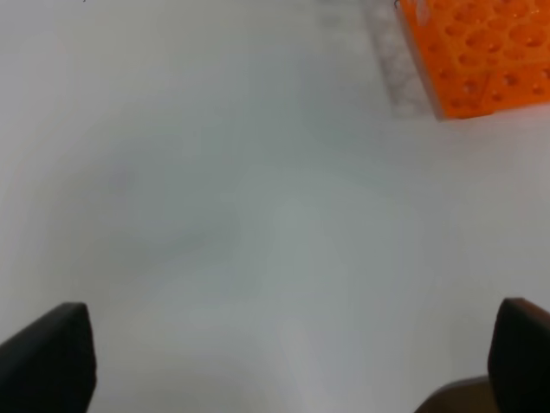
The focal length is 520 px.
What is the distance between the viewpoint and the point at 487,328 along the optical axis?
0.343ft

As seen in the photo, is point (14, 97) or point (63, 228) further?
point (14, 97)

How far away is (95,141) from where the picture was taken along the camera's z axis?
16.27 inches

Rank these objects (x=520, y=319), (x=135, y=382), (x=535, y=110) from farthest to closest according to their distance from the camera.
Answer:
(x=535, y=110) > (x=135, y=382) > (x=520, y=319)

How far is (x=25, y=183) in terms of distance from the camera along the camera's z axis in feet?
1.292

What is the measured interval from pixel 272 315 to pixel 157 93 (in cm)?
21.9

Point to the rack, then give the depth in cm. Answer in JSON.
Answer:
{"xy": [483, 50], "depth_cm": 37.4}

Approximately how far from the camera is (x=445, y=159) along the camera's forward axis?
1.284ft

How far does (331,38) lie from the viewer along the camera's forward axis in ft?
1.550

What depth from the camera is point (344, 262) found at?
0.346 meters

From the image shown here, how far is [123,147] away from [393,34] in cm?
25.6

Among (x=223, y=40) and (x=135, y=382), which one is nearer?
(x=135, y=382)

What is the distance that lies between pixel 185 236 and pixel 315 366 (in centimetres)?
12.4

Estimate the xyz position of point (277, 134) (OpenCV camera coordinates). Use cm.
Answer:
(0.2, -5.6, 41.0)

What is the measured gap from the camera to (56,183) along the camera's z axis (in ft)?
1.285

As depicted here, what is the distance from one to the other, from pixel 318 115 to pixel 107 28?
220mm

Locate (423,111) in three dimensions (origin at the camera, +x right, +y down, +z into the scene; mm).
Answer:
(119, -76, 419)

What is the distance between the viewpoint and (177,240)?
0.361m
